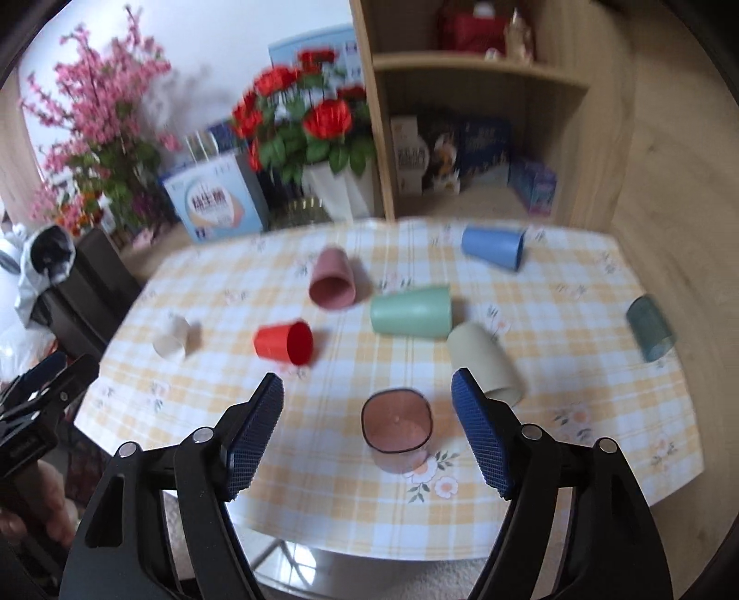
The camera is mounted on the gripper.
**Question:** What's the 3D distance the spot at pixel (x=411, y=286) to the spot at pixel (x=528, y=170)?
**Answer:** 46.0 cm.

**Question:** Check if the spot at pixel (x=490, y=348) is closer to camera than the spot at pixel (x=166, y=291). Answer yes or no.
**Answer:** Yes.

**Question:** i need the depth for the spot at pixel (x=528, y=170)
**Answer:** 56.5 cm.

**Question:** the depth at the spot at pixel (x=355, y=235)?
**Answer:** 58.0 cm.

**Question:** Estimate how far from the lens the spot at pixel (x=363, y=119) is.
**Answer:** 44.3 cm.

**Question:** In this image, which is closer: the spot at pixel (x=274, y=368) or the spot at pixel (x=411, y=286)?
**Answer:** The spot at pixel (x=274, y=368).

